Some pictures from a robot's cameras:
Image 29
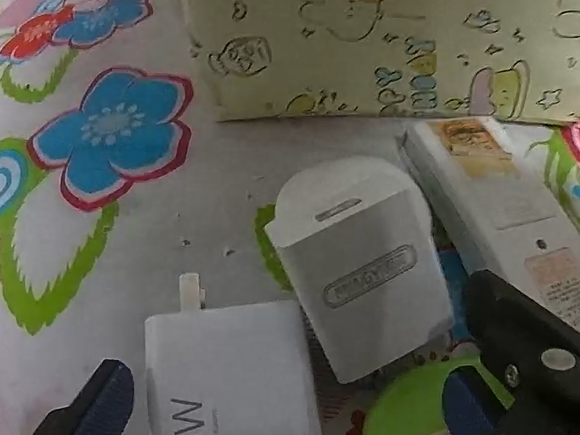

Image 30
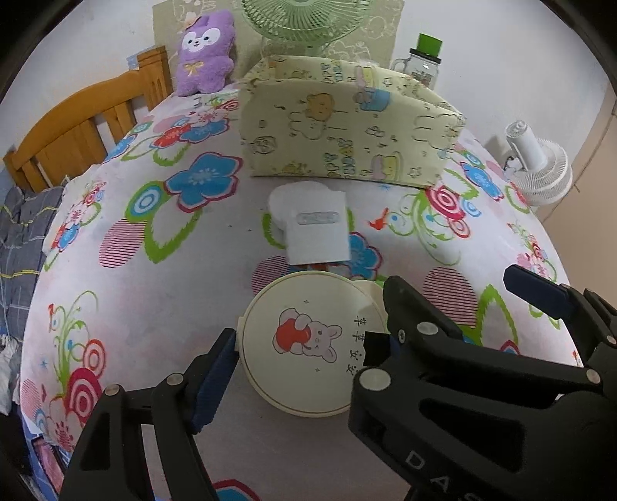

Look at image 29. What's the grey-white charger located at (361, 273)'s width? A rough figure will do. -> 4 cm
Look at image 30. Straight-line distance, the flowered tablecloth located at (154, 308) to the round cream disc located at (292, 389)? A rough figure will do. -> 12 cm
